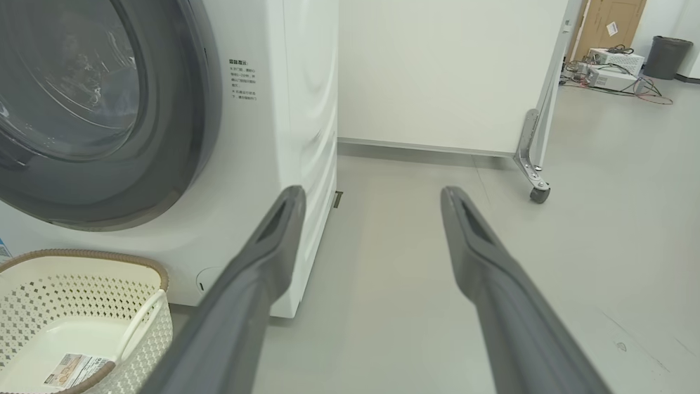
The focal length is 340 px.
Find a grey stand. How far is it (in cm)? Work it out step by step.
Location: (539, 194)
Edges: (524, 122), (536, 203)
Size in the image = sqrt((536 - 524)^2 + (203 - 122)^2) = 82 px
Physical size: about 26.4 cm
Distance = focal length * physical size / size in the image = 340 * 26.4 / 82 = 109.5 cm
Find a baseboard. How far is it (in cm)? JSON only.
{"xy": [686, 79], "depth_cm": 270.9}
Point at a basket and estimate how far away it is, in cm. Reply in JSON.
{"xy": [52, 347], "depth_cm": 57.2}
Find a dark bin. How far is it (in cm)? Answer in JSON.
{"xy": [670, 48], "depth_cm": 265.1}
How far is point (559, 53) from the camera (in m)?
0.971
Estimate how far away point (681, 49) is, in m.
2.642
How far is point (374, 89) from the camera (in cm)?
106.4
